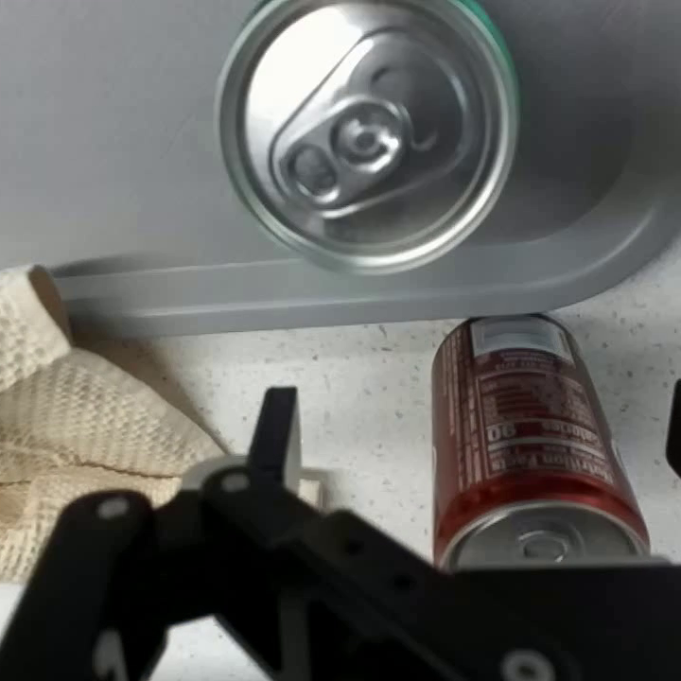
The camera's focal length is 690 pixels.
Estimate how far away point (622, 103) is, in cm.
21.5
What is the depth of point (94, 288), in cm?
25.9
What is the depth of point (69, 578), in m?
0.09
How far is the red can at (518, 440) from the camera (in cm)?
20.2
